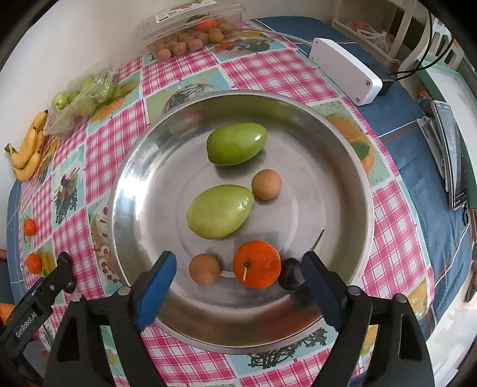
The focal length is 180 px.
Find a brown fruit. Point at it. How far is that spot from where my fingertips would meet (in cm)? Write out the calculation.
Where the fingertips would meet: pixel (239, 254), depth ≈ 12.9 cm
Brown fruit: pixel (204, 268), depth ≈ 13.1 cm
Forward = object depth - fingertip depth = 13.1 - 12.9 = 0.2 cm
Right of the fingertips ≈ -2.6 cm
Down from the fingertips ≈ 1.2 cm
Distance = sqrt(forward^2 + right^2 + down^2) = sqrt(0.2^2 + (-2.6)^2 + 1.2^2) = 2.9 cm
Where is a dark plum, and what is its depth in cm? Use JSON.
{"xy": [291, 278], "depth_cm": 12.4}
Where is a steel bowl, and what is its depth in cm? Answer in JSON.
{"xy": [352, 167], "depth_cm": 12.7}
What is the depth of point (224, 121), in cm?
17.1
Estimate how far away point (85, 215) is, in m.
0.179
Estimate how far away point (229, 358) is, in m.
0.127
